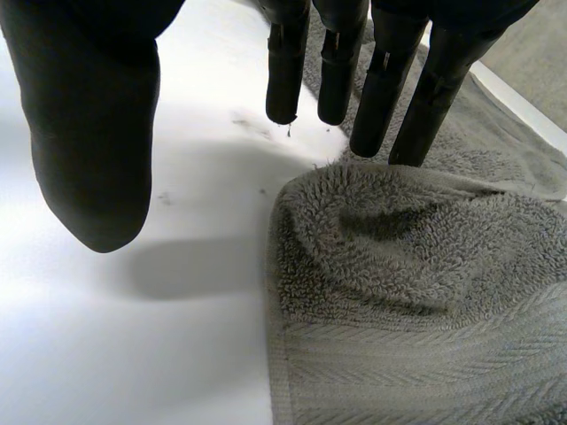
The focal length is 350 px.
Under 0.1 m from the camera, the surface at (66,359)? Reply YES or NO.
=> NO
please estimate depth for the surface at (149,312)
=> 0.138 m
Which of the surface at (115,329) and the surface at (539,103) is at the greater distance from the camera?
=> the surface at (539,103)
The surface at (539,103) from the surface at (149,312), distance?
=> 0.826 m
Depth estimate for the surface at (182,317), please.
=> 0.141 m
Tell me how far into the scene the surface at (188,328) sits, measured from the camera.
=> 0.139 m
